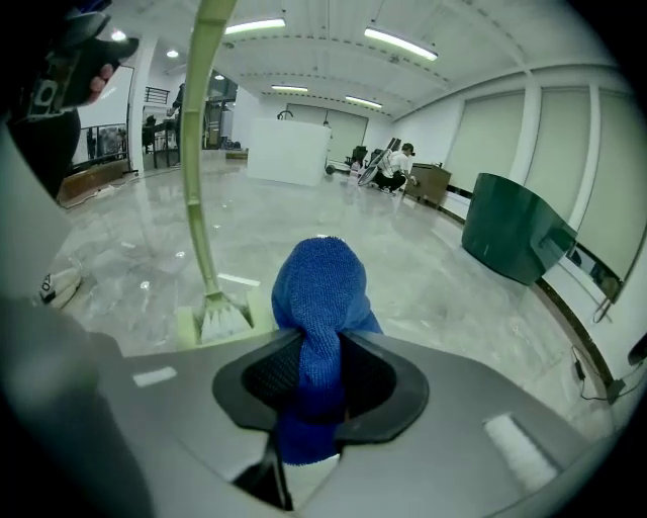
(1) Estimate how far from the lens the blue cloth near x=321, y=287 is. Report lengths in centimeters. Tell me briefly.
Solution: The range from the camera to the blue cloth near x=321, y=287 is 9.4 cm.
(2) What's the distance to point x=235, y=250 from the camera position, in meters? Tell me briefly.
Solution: The camera is separated from point x=235, y=250 by 0.384 m.
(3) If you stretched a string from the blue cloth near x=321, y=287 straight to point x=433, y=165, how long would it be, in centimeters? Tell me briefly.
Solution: A string stretched from the blue cloth near x=321, y=287 to point x=433, y=165 would measure 311.5 cm.
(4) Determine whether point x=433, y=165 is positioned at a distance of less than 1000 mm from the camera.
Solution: No.
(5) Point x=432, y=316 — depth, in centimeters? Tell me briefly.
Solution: The z-distance from the camera to point x=432, y=316 is 30.7 cm.
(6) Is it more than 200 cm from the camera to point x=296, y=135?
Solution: No.
